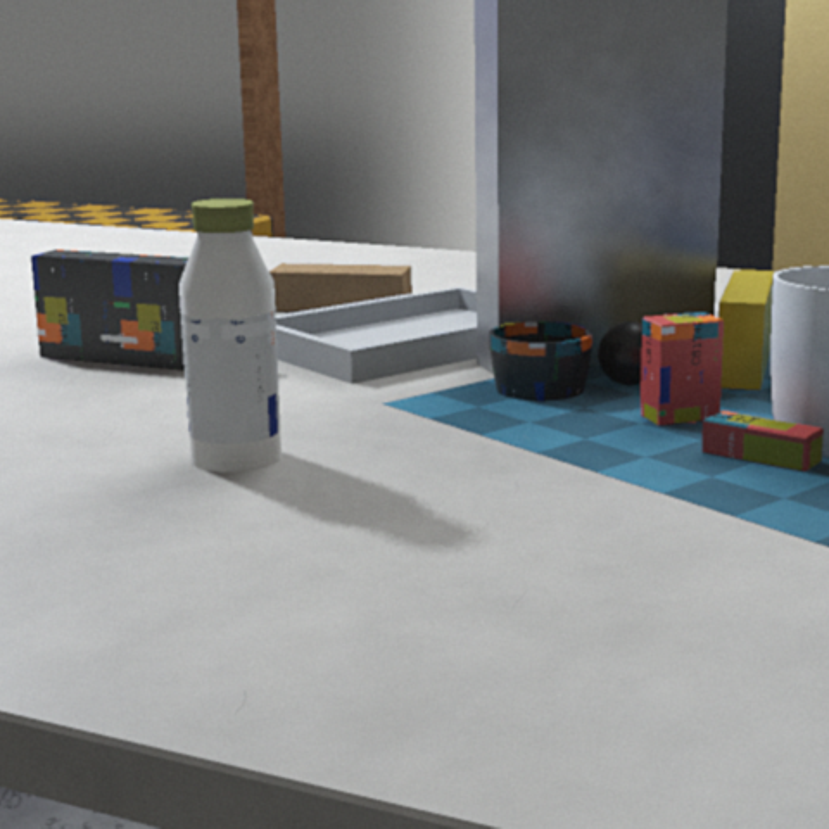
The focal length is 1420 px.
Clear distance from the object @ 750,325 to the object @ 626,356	3.3 cm
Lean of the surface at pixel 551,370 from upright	7 degrees
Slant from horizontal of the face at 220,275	68 degrees
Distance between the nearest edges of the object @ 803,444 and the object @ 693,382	4.1 cm
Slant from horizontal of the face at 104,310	90 degrees
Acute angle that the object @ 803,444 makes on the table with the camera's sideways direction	38 degrees
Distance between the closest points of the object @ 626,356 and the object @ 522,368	0.6 cm
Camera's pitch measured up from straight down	74 degrees
